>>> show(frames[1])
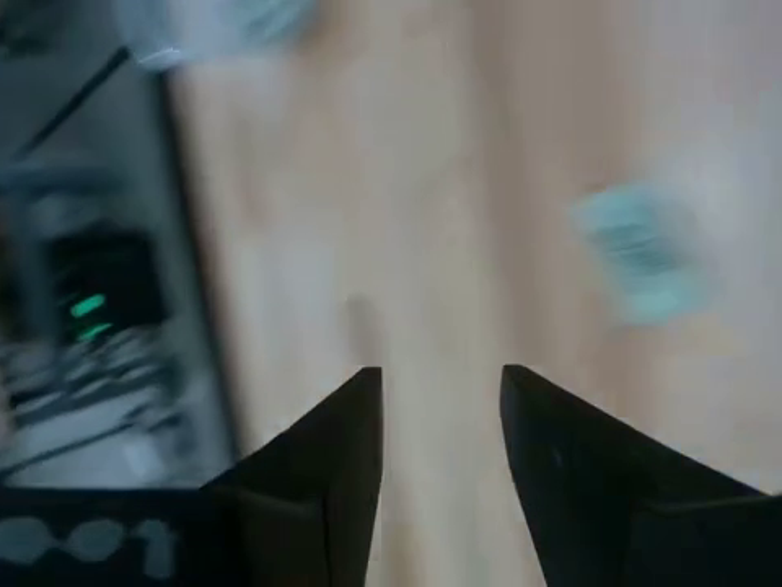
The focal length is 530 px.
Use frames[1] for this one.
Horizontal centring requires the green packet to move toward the left.
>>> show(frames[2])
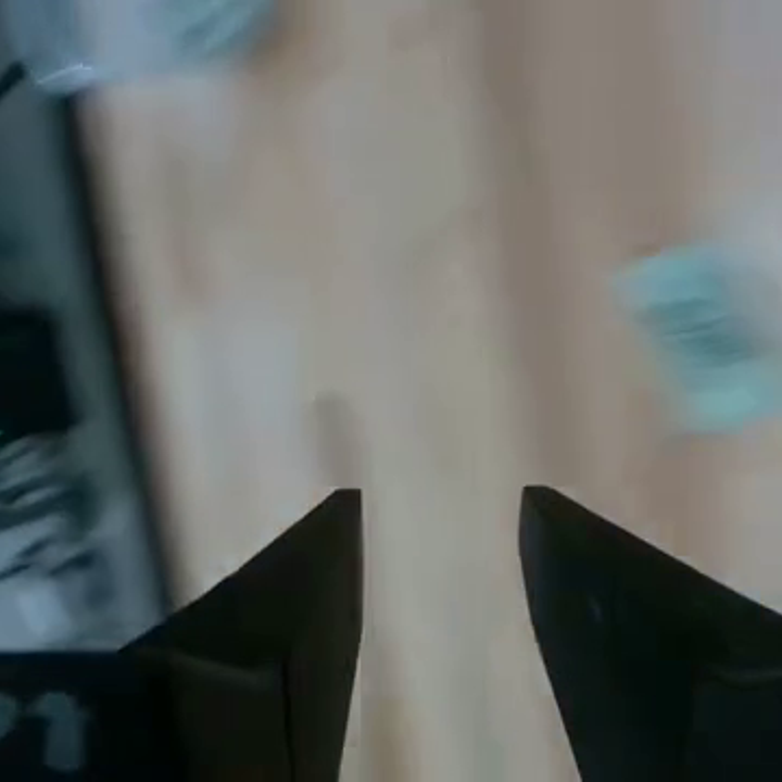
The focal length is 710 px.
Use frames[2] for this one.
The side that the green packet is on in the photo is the right.
